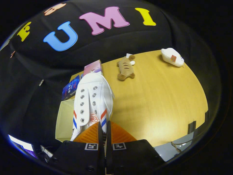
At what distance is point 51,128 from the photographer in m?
0.623

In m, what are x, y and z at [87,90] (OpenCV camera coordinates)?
(-0.058, 0.006, 0.151)

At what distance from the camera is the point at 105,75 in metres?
0.672

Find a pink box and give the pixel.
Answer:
(93, 66)

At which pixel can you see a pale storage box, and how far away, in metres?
[64,121], 0.355 metres

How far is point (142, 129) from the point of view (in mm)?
324

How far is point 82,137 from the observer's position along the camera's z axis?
3.02 inches

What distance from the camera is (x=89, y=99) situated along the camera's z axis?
141 mm

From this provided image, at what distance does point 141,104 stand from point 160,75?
0.879 ft

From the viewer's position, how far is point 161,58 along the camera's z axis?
0.577 meters

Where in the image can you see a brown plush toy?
(126, 68)

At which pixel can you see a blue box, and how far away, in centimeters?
(71,88), 62.1 centimeters

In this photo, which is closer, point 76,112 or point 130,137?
point 130,137

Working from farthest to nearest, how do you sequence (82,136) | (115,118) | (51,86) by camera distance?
1. (51,86)
2. (115,118)
3. (82,136)

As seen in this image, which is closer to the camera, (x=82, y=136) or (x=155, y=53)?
(x=82, y=136)

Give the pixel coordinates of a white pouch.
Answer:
(172,56)

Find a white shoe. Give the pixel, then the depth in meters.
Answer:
[91,102], 0.138 meters

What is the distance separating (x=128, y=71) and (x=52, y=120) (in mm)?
1117

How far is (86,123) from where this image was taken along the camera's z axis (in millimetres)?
115

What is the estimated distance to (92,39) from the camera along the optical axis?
569mm

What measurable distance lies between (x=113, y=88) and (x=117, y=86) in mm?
37

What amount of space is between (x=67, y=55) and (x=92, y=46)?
0.959ft

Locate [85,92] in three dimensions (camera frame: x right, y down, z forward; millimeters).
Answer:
(-61, 10, 148)
